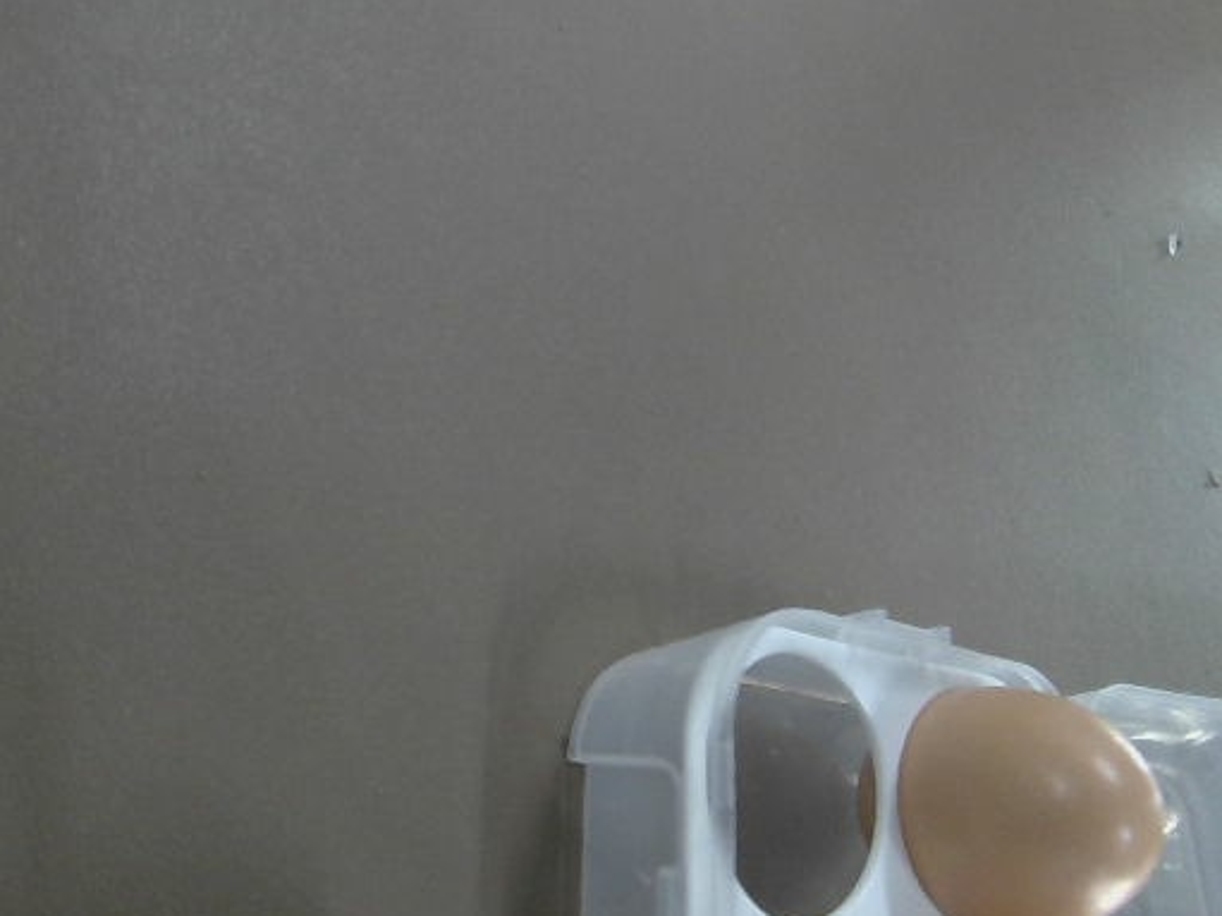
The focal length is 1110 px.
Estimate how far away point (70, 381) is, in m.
0.153
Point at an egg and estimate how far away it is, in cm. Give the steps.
Pixel: (1031, 819)
Endpoints: (900, 811), (1163, 811)
Size in pixels = 1163 − 900 = 263 px
Physical size ≈ 4.2 cm
Depth = focal length × physical size / size in pixels = 1110 × 4.2 / 263 = 17.7 cm
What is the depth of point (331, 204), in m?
0.186
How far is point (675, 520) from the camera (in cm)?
21.9
